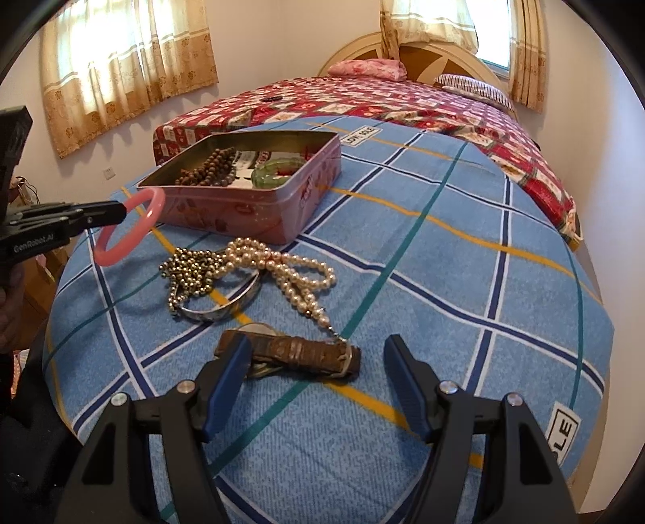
What's the distance to point x=194, y=167 from the camera position?
A) 0.17m
B) 0.29m
Answer: B
how about point x=401, y=442, is it farther than 0.06m from the camera
A) Yes
B) No
Answer: A
Find which of point x=513, y=266 and point x=344, y=475 lies farther from the camera.
A) point x=513, y=266
B) point x=344, y=475
Answer: A
I want to know how far point x=201, y=309 is from the camera.
A) 0.16m
B) 0.05m
C) 0.28m
D) 0.09m
Answer: A
From the camera, how far is point x=131, y=235?
A) 0.13m
B) 0.20m
Answer: A
